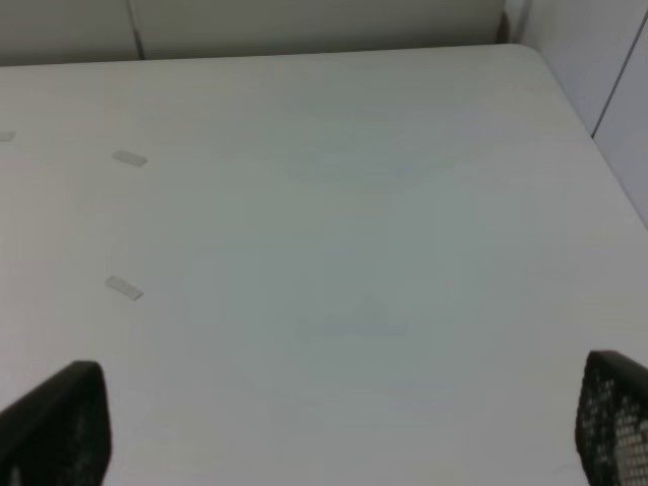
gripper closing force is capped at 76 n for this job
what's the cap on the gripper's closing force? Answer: the closing force is capped at 76 n.
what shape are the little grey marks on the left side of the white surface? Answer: small rectangles
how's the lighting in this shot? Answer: it's soft and fairly even, with a slightly dull look.
what is distance between the surface at <424, 242> and the bench at <354, 233> Answer: 2.3 inches
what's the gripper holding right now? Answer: nothing
